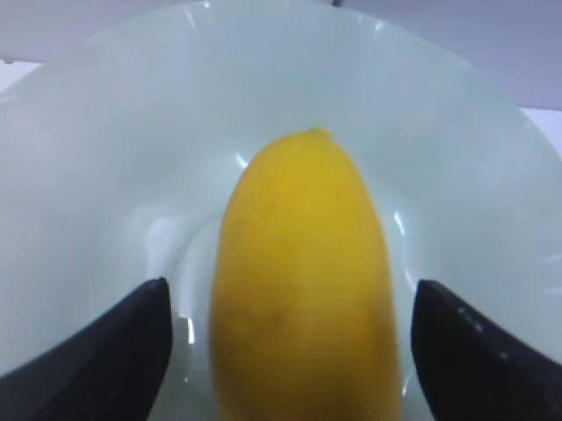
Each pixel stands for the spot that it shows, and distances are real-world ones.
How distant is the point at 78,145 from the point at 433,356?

Approximately 12.3 centimetres.

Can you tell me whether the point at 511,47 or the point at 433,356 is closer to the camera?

The point at 433,356.

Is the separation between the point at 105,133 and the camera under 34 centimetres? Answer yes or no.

Yes.

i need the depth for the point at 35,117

Approximately 13.3 centimetres.

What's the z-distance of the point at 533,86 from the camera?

Approximately 21.9 centimetres.

